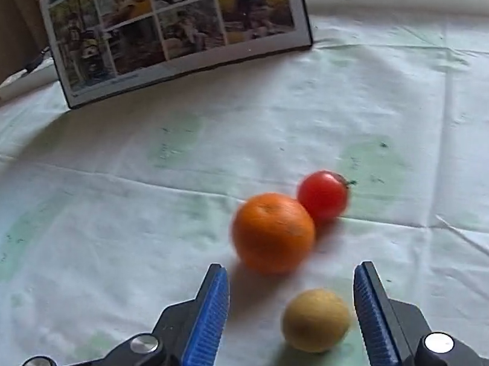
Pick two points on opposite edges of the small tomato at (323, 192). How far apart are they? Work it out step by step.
Physical span ≈ 2.6 cm
Opposite edges: (310, 174), (340, 214)
Apparent span = √((340 − 310)² + (214 − 174)²) = 50 px
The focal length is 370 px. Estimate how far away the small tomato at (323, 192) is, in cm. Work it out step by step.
Distance = focal length × physical span ÷ apparent span = 370 × 2.6 ÷ 50 = 19.2 cm
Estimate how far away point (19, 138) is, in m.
0.375
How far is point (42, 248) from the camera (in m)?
0.229
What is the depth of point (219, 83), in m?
0.328
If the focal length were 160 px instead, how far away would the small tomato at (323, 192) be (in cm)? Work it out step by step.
Distance = focal length × physical span ÷ apparent span = 160 × 2.6 ÷ 50 = 8.3 cm
